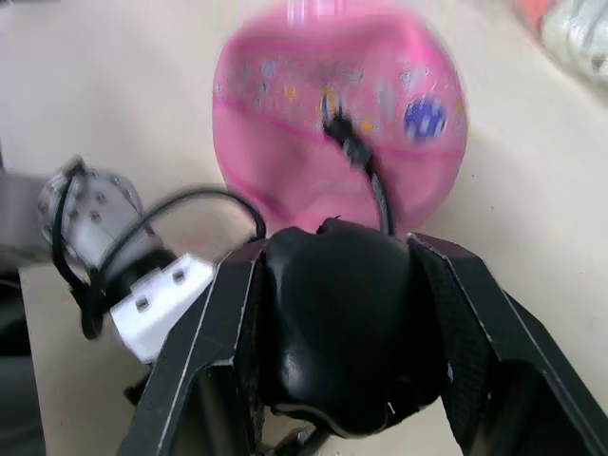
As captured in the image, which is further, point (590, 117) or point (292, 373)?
point (590, 117)

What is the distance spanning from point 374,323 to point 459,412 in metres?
0.02

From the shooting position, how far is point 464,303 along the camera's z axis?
0.06 meters

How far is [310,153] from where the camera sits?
0.858 ft

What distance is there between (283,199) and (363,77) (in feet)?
0.31

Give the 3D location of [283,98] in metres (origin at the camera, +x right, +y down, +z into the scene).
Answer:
(-0.012, -0.088, 0.255)

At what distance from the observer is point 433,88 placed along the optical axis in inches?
8.62

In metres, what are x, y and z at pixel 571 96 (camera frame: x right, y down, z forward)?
(0.310, -0.149, 0.415)

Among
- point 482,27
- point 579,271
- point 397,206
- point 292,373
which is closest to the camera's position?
point 292,373

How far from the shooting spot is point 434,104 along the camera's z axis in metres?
0.22

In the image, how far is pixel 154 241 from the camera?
228 mm

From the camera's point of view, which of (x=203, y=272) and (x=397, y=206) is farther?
(x=397, y=206)

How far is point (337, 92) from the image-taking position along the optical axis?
9.75 inches

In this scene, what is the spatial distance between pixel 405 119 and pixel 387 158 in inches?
1.03

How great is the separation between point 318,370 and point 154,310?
0.427 ft

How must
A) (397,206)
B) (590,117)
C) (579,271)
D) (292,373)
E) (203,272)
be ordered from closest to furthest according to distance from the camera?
(292,373) < (203,272) < (397,206) < (579,271) < (590,117)

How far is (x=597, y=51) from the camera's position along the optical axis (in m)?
0.40

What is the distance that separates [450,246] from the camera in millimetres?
81

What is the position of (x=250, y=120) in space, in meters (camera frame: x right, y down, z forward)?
(-0.035, -0.074, 0.257)

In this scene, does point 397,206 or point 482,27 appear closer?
point 397,206

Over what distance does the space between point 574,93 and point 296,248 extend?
48.8cm

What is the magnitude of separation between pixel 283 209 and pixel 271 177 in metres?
0.02

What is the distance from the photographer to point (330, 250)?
81mm
